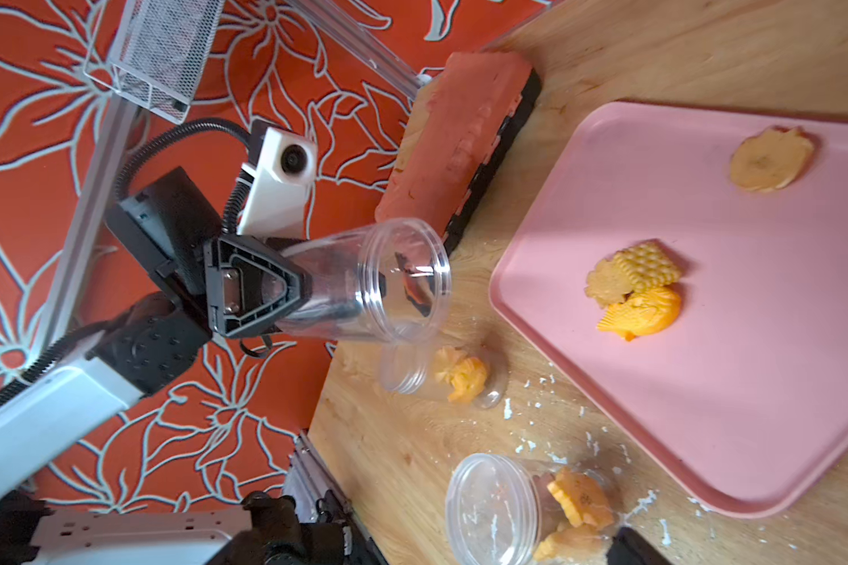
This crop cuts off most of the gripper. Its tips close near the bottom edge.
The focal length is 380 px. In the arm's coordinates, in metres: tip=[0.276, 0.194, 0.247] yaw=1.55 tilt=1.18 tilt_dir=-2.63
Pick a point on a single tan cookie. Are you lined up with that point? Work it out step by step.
Single tan cookie: pixel (771, 160)
Spot straight below the gripper: (741, 544)
Error right in the picture ≈ 0.084 m
Error up in the picture ≈ 0.212 m
Picture right, in the arm's axes = (cos(yaw), sin(yaw)) = (cos(1.55), sin(1.55)) = (0.021, 1.000)
Picture up, in the arm's axes = (-sin(yaw), cos(yaw)) = (-1.000, 0.021)
Move = error right × picture right + error up × picture up = 0.084 × (0.021, 1.000) + 0.212 × (-1.000, 0.021) = (-0.210, 0.088) m
New position = tip + move = (0.276, 0.194) + (-0.210, 0.088) = (0.066, 0.282) m
Distance to move = √((-0.210)² + 0.088²) = 0.228 m
Lined up (within 0.02 m)? 0.228 ≥ 0.02, so no
